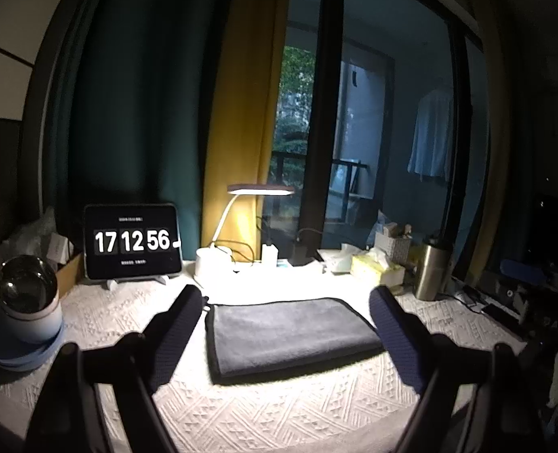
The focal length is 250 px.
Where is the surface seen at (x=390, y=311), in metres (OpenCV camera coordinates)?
(0.046, 0.035, 0.091)

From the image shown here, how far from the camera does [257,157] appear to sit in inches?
23.84

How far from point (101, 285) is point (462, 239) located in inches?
62.29

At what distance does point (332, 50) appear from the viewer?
0.687 meters

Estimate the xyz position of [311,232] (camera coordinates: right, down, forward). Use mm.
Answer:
(111, 21, 840)

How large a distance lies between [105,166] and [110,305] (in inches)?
13.46

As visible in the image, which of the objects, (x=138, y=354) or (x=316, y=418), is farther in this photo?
(x=316, y=418)

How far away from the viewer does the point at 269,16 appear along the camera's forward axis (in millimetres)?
458

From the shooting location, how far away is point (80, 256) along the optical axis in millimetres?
432

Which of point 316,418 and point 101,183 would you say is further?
point 101,183

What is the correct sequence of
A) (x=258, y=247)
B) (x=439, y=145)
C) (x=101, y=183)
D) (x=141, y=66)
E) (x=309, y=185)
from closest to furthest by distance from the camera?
(x=141, y=66)
(x=101, y=183)
(x=258, y=247)
(x=309, y=185)
(x=439, y=145)

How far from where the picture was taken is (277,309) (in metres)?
0.494

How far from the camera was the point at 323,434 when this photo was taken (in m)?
0.220

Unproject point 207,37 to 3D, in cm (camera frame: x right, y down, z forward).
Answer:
(-17.8, -45.9, 45.5)

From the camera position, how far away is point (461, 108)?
0.933m

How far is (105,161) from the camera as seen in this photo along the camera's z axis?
19.57 inches

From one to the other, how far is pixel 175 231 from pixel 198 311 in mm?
528

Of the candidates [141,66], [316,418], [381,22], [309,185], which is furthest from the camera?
[381,22]

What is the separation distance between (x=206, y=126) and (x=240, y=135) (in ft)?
0.298

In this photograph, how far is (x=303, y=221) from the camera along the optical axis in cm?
84.9

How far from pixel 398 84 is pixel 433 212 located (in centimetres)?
119.5

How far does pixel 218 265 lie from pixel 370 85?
4.828 ft

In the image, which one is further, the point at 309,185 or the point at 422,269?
the point at 309,185
